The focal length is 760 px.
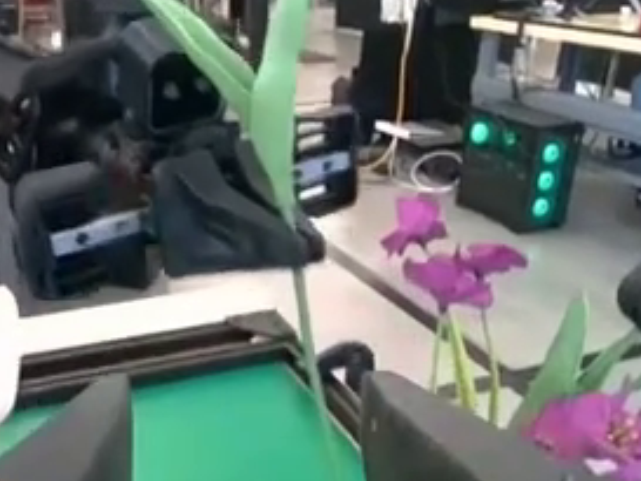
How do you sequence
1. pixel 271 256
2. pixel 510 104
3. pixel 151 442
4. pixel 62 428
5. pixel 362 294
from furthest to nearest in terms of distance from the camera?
pixel 510 104, pixel 362 294, pixel 151 442, pixel 271 256, pixel 62 428

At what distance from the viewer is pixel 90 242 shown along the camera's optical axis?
1.133 ft

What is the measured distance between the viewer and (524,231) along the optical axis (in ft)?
11.794

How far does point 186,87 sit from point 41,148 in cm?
11.3

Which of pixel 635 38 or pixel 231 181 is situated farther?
pixel 635 38

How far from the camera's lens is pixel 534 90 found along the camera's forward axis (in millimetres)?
3826

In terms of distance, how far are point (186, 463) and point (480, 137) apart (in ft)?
10.905

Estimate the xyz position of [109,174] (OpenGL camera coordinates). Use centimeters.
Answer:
(-10.1, 3.2, -35.6)

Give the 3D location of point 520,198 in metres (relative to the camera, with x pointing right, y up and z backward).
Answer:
(0.836, 0.177, -3.576)

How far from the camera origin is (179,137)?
36.8 centimetres

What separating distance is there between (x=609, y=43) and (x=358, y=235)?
4.006 ft

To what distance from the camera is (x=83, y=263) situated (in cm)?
34.5

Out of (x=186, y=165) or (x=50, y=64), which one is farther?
(x=50, y=64)

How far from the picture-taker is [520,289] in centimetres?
305.7

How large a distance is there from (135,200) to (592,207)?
150.40 inches

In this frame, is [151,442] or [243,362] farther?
[243,362]

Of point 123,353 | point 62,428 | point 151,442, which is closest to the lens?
point 62,428

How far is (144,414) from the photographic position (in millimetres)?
682

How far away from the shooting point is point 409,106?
14.306ft

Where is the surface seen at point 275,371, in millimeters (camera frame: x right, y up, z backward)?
(-47, -133, -773)

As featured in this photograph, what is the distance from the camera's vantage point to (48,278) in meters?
0.333

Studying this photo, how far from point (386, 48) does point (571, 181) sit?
1.315 meters
